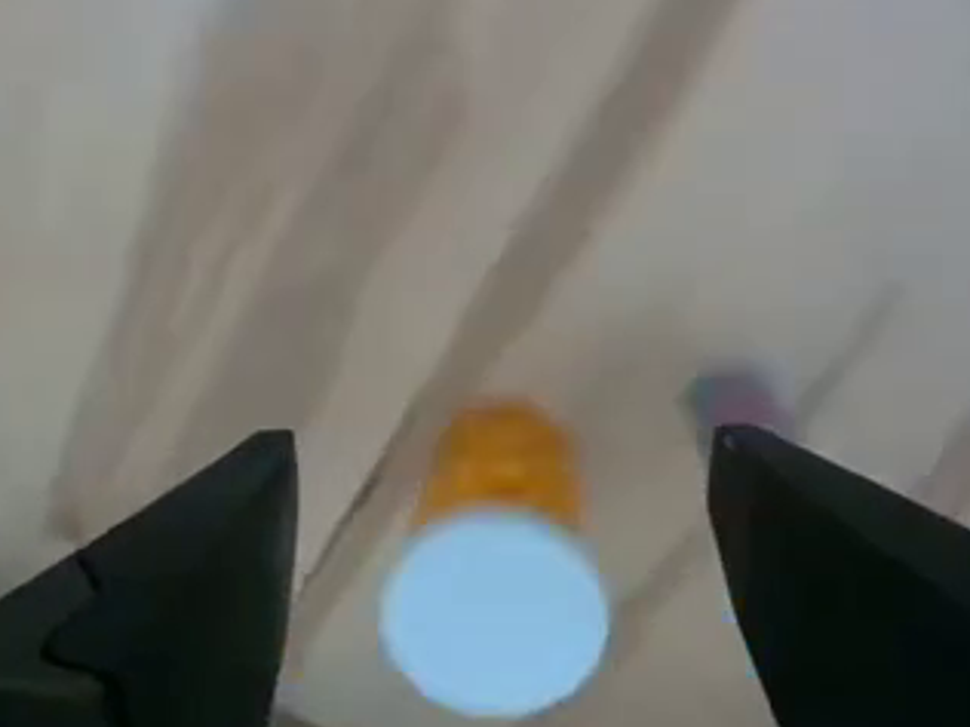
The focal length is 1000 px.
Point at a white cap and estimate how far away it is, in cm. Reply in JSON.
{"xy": [495, 575], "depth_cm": 19.1}
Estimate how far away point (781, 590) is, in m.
0.09
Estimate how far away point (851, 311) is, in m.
0.24
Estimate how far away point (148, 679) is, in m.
0.06
